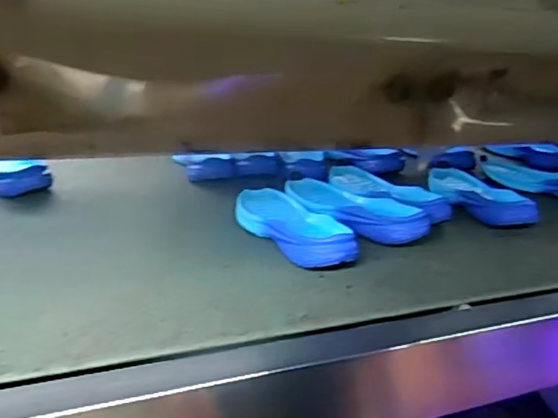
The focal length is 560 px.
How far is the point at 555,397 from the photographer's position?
110.9cm

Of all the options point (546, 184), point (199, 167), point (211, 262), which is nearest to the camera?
point (211, 262)

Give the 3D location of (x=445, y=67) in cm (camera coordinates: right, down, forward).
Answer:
(8.9, -7.6, 29.8)

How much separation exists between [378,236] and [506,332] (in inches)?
16.24

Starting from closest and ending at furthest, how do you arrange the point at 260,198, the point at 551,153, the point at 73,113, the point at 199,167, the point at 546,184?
1. the point at 73,113
2. the point at 260,198
3. the point at 199,167
4. the point at 546,184
5. the point at 551,153

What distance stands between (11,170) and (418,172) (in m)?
0.704

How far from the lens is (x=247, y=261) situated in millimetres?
673

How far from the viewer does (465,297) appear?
621 mm

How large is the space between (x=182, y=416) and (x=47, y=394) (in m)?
0.417

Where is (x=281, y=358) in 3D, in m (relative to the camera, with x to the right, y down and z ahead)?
(0.003, 0.138, 0.520)

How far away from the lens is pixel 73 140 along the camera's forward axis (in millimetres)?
251

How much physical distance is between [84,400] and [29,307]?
159mm

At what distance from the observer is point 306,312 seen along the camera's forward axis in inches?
22.34

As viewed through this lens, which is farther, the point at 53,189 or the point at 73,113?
the point at 53,189

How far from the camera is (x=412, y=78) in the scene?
29.4 cm

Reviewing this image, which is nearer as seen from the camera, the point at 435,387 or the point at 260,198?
the point at 260,198

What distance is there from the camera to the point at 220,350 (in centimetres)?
51.5

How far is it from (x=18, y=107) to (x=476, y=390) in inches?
34.68

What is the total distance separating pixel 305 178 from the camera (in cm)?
91.8

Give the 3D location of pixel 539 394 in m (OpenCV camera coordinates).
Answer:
(0.519, 0.371, 1.111)

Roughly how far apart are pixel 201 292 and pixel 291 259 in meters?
0.127

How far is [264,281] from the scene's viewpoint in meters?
0.628
